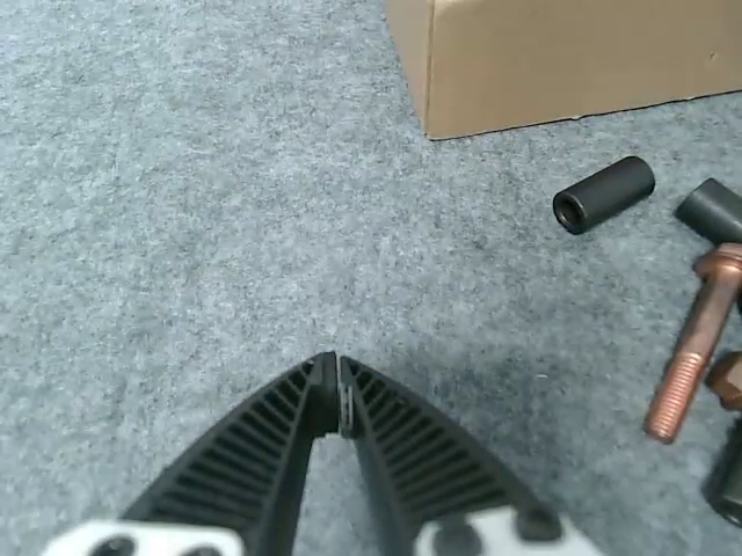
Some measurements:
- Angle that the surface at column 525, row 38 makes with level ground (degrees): 90°
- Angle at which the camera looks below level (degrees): 62°
